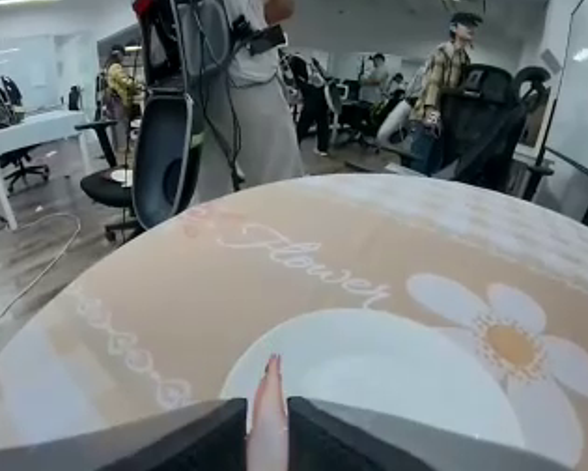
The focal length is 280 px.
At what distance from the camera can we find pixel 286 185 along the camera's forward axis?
0.422m

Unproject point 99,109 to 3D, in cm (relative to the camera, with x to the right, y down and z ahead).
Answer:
(-288.7, -200.0, 358.4)

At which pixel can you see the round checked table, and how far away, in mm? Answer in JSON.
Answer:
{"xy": [131, 307], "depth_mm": 181}

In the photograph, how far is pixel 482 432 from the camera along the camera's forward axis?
4.67 inches

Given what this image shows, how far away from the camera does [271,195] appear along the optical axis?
1.265ft

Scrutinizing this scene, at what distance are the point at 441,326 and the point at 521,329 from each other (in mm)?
80

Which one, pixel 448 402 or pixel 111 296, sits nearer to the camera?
pixel 448 402

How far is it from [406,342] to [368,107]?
16.427 feet

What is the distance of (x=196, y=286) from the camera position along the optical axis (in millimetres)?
209

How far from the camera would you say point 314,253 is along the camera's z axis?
268mm

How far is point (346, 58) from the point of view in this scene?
4560mm

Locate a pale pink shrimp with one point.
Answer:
(267,445)

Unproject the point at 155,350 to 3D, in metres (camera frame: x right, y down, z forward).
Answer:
(-0.085, 0.070, 0.153)

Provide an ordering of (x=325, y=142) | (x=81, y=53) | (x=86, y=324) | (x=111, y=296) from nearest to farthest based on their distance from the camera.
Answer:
(x=86, y=324), (x=111, y=296), (x=325, y=142), (x=81, y=53)

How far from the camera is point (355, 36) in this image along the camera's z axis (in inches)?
173.39

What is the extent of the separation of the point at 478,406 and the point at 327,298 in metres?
0.125

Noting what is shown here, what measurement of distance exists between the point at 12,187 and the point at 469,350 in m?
4.186

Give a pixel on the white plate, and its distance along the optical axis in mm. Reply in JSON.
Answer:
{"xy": [383, 359], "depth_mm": 160}

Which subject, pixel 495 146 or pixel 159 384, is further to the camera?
pixel 495 146

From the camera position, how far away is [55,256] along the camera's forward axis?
1.426 m
